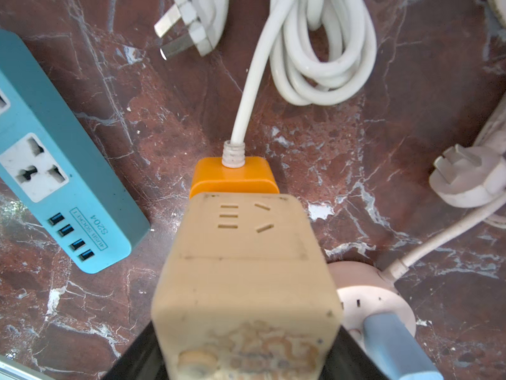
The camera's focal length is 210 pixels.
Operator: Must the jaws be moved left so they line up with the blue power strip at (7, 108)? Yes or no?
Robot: yes
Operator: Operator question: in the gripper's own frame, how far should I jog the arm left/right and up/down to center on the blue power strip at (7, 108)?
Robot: It's 14.2 cm to the left and 7.2 cm up in the gripper's frame.
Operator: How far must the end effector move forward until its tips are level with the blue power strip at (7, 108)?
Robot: I'd say 7.1 cm.
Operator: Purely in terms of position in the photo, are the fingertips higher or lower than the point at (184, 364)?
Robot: The fingertips are higher in the photo.
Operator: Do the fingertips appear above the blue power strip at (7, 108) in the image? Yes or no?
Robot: No.
